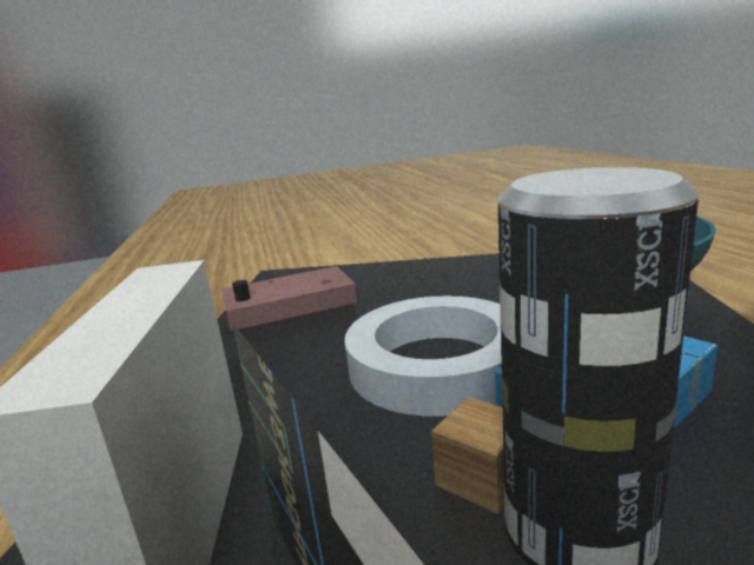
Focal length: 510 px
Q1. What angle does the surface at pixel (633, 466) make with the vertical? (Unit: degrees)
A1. approximately 0 deg

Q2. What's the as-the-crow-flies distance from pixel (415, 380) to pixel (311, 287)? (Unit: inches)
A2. approximately 7.4in

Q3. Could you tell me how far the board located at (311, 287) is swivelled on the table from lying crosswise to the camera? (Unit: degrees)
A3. approximately 20 deg

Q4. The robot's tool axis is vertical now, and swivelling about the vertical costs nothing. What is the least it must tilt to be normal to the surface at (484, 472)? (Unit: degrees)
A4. approximately 90 deg

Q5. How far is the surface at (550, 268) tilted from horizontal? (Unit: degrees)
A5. approximately 90 deg

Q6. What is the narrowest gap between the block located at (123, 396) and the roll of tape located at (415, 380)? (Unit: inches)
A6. approximately 2.7in

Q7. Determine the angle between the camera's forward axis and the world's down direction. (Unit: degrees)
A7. approximately 71 deg

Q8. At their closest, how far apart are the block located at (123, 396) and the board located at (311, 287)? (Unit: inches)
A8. approximately 5.7in

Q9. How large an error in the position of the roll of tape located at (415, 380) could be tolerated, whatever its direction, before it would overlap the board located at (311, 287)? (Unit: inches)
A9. approximately 3.0in

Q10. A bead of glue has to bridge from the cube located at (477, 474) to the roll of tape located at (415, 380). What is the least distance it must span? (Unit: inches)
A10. approximately 1.2in

